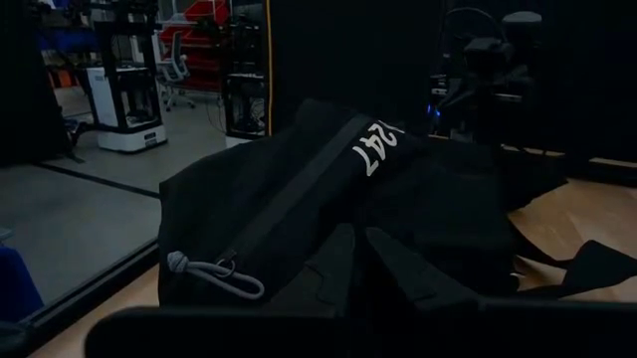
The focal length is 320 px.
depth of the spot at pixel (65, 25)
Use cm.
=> About 289.0 cm.
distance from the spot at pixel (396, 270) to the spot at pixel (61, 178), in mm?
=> About 3259 mm.
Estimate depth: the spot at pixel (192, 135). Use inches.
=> About 144.0 in.
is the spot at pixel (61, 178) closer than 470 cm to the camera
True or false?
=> True.
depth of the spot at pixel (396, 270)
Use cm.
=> About 6.9 cm.
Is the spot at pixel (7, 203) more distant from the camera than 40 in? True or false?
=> True.
